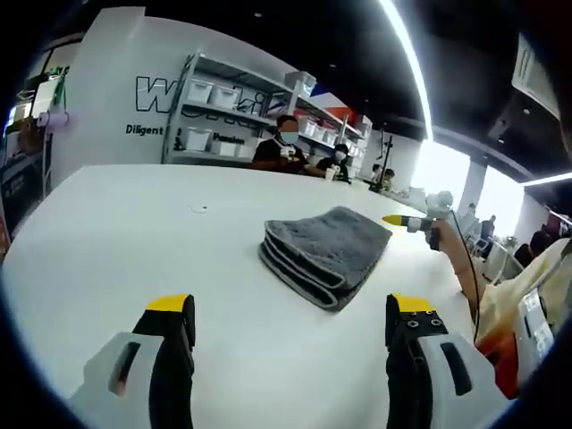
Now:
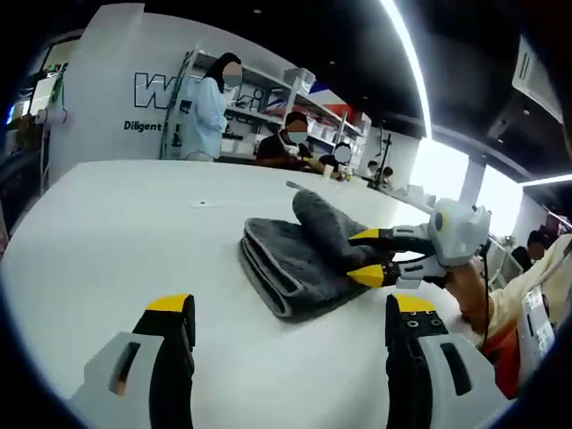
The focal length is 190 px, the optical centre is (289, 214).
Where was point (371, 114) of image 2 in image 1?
[372, 117]
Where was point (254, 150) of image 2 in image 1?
[254, 154]
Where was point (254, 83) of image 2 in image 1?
[255, 87]
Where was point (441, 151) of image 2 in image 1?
[442, 152]
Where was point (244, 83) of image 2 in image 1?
[245, 87]
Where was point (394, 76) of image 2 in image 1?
[394, 78]
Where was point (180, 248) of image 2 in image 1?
[183, 253]
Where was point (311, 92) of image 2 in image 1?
[312, 95]
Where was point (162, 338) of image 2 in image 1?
on the gripper
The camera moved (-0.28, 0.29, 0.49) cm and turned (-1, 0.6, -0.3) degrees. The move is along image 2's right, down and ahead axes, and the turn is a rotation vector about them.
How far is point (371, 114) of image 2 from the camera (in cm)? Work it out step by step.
Match in image 1: (372, 117)
Lens distortion: too large to triangulate
Estimated depth ~ 491.7 cm
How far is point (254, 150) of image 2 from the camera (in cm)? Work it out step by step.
Match in image 1: (254, 154)
Lens distortion: small
Without the rotation = (254, 154) rotated by (1, -0.6, 0.3) degrees = (252, 150)
Disparity in x = 252 - 254 = -2 px, too small to triangulate
Estimated depth ~ 243.2 cm
